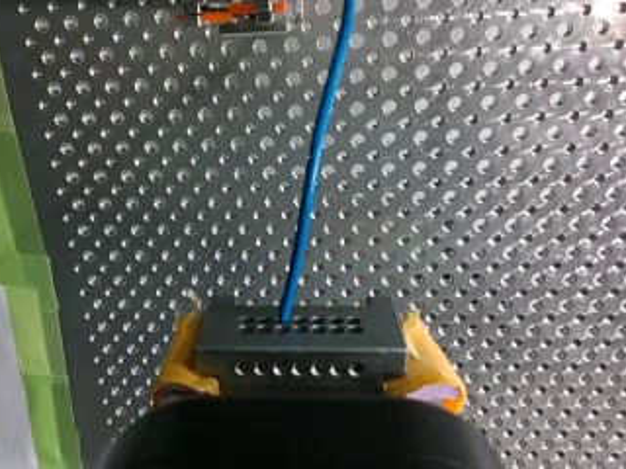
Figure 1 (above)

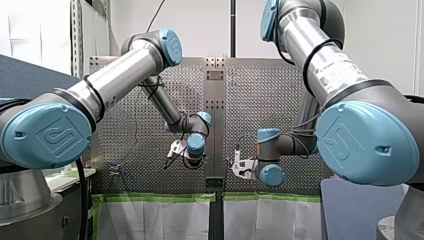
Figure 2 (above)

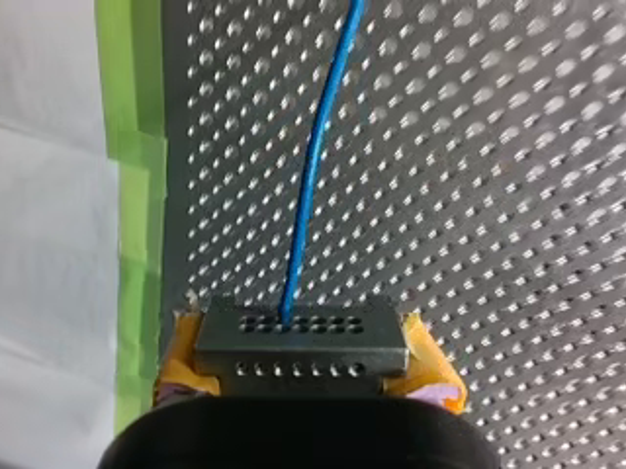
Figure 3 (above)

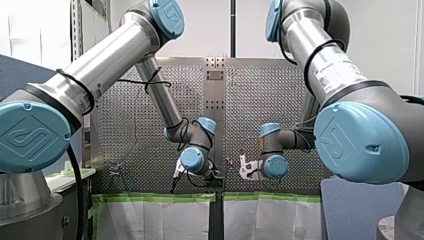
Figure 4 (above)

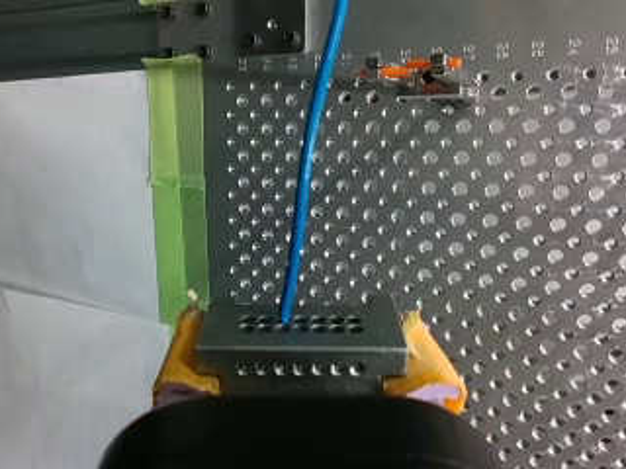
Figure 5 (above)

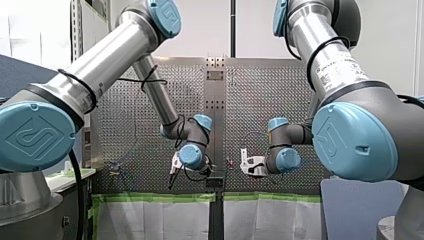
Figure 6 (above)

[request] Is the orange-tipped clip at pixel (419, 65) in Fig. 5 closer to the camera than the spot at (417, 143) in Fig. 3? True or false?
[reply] True
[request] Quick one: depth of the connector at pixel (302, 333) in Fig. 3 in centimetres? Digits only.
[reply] 11.6
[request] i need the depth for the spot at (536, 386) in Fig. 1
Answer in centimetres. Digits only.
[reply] 44.0
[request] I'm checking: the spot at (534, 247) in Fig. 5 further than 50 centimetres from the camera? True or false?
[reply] False
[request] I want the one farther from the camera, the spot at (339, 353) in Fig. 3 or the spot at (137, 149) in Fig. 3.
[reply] spot at (137, 149) in Fig. 3
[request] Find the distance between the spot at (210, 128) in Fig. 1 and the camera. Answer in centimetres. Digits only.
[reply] 39.0
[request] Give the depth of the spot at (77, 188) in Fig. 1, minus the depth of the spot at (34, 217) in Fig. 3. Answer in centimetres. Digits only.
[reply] -9.3
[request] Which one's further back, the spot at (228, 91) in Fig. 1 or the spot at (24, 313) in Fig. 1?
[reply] spot at (24, 313) in Fig. 1
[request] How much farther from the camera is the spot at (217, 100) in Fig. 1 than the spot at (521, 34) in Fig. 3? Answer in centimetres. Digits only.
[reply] 5.1
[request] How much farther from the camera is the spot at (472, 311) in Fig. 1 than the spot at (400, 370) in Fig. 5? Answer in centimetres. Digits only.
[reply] 31.1
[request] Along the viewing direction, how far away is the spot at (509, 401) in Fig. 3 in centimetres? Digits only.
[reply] 42.8
